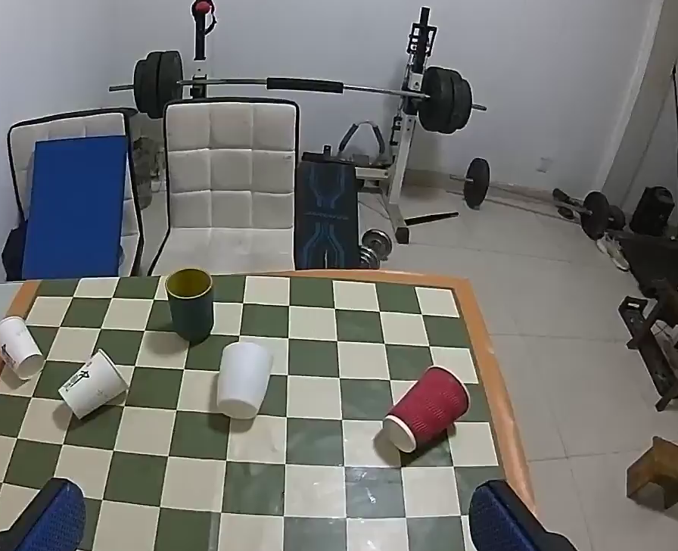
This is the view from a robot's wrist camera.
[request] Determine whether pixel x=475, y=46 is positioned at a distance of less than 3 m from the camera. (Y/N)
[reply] Y
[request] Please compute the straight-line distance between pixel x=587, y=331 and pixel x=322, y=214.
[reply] It comes to 1388 mm.
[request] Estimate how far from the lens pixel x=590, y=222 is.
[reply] Looks like 2730 mm.
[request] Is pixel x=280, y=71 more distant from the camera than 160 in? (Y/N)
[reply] N
